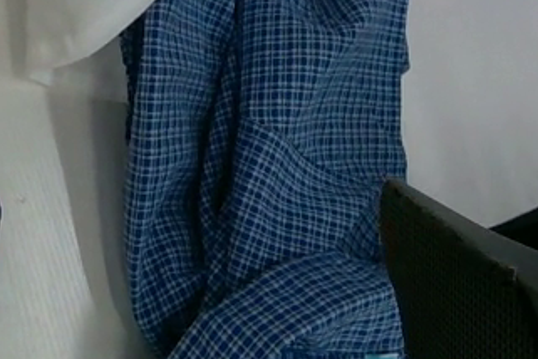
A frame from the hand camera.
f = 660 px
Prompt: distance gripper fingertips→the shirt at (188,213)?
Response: 21.4 cm

